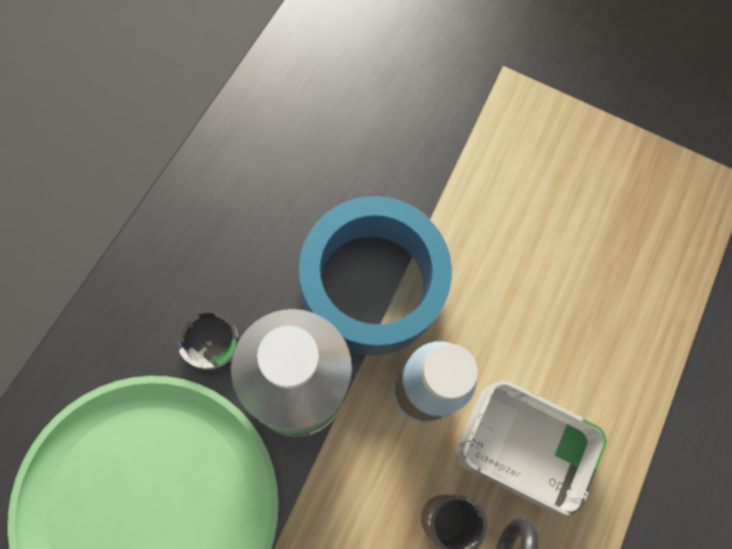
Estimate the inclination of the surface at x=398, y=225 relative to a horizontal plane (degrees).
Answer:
89 deg
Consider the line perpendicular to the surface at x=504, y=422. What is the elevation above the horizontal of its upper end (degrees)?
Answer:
90 deg
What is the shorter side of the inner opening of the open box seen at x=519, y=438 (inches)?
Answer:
2.3in
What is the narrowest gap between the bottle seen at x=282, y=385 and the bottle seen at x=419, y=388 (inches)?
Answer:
1.3in
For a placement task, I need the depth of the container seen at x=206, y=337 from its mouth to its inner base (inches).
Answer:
0.6in
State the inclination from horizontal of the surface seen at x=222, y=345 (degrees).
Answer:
0 deg
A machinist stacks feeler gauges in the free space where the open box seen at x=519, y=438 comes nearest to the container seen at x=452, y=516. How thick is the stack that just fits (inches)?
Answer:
0.8in
